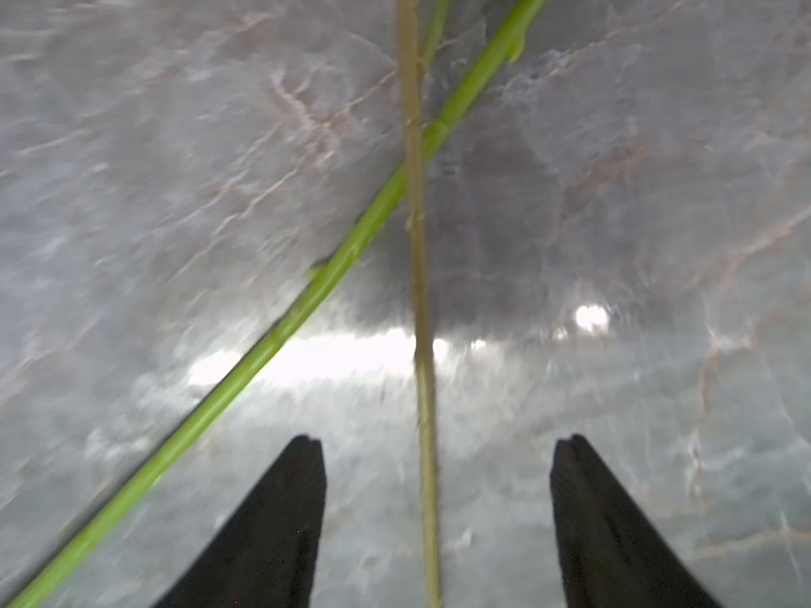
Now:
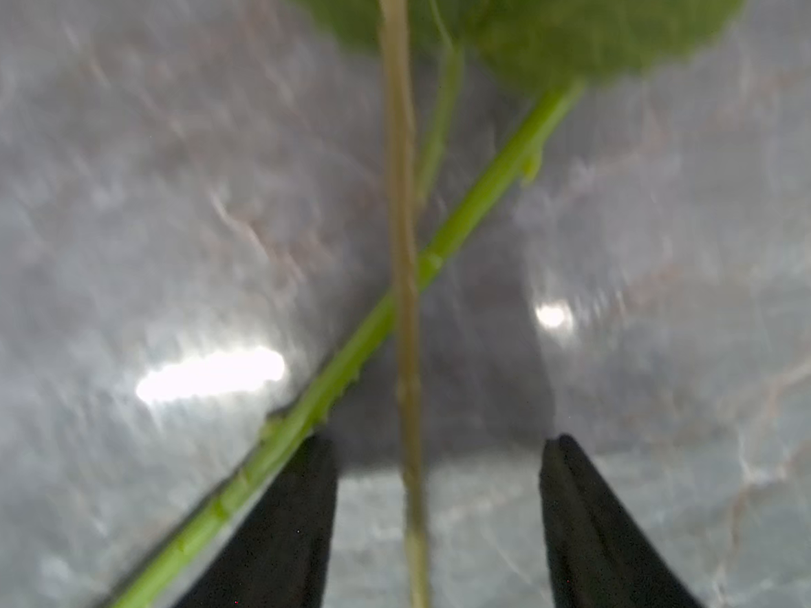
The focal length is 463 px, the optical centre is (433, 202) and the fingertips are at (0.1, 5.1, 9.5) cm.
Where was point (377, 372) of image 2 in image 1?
[397, 225]
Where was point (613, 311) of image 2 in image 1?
[587, 181]
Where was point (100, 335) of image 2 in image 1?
[187, 184]
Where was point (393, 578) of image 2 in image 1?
[406, 413]
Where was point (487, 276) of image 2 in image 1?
[482, 145]
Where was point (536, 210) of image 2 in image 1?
[521, 89]
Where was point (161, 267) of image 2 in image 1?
[233, 131]
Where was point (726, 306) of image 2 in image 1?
[686, 179]
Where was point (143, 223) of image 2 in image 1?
[222, 96]
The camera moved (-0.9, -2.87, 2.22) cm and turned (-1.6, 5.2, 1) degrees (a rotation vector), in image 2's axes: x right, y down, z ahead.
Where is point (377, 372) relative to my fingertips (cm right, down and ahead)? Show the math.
In image 1: (397, 225)
Lens distortion: small
With the camera's turn undone = (397, 225) rotated by (1.6, -5.2, -1) degrees = (355, 213)
Shift in y = 213 - 372 = -159 px
Pixels from centre = 213 - 202 = 11 px
Depth = (focal length * move down - pixels from centre * move ahead) / shift = (463 * (-2.87) - 11 * 2.22) / (-159) = (-1328.81 - 24.42) / (-159) = -1353.23 / (-159) = 8.5 cm
Right of the camera: about -1.0 cm
Down from the camera: about 2.9 cm
From the fingertips = (right, down, depth) - fingertips = (-1.0, 2.9, 8.5) - (0.1, 5.1, 9.5) = (-1.1, -2.2, -1.0) cm
Between the fingers? no
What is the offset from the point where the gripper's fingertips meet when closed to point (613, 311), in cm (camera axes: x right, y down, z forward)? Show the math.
In image 1: (587, 181)
Lens distortion: small
With the camera's turn undone = (587, 181) rotated by (1.6, -5.2, -1) degrees = (541, 166)
Shift in y = 166 - 311 = -145 px
Pixels from centre = 166 - 202 = -36 px
Depth = (focal length * move down - pixels from centre * move ahead) / shift = (463 * (-2.87) - (-36) * 2.22) / (-145) = (-1328.81 - (-79.92)) / (-145) = -1248.89 / (-145) = 8.6 cm
Right of the camera = (x - centre x) * depth / focal length = (613 - 433) * 8.6 / 463 = 3.3 cm
Down from the camera = (y - centre y) * depth / focal length = (311 - 202) * 8.6 / 463 = 2.0 cm
From the fingertips = (right, down, depth) - fingertips = (3.3, 2.0, 8.6) - (0.1, 5.1, 9.5) = (3.2, -3.1, -0.9) cm
Between the fingers? no
